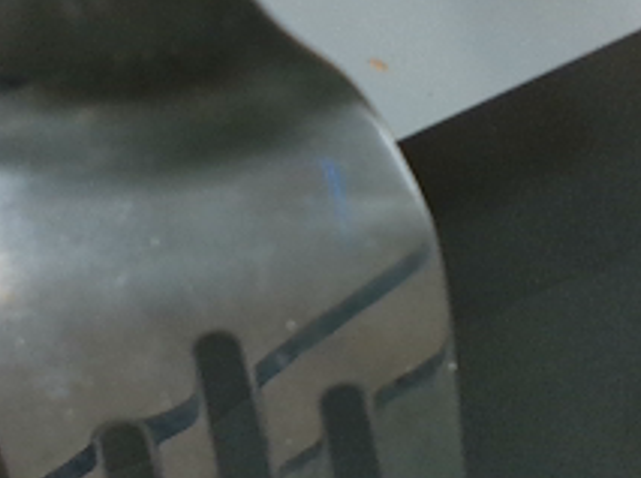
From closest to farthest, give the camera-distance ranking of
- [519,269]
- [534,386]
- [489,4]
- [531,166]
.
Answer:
[489,4]
[534,386]
[519,269]
[531,166]

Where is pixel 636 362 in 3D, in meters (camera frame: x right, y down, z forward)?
(0.132, 0.052, 0.385)

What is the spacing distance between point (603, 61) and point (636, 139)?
0.234 ft

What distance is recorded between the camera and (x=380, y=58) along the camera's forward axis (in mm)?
280

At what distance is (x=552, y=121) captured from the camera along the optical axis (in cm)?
50.7

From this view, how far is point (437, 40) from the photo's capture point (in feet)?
0.91

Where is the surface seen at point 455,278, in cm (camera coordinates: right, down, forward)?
(6.8, 2.0, 46.3)

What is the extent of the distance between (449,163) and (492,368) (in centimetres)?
14.7

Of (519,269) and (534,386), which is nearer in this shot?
(534,386)

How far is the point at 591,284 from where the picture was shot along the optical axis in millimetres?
424

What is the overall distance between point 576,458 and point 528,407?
0.03 metres

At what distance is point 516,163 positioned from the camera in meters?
0.50

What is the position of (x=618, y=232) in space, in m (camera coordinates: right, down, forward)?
(0.141, -0.003, 0.436)

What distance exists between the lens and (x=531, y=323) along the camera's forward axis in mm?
424

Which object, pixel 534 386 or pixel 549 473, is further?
pixel 534 386

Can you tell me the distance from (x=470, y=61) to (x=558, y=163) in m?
0.22

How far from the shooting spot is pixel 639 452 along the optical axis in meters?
0.36

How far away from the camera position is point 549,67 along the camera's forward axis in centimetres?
28.8

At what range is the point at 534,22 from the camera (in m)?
0.28

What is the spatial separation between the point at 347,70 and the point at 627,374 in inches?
7.48

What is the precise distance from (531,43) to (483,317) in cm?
18.7

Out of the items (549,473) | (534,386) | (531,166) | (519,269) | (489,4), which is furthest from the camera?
(531,166)
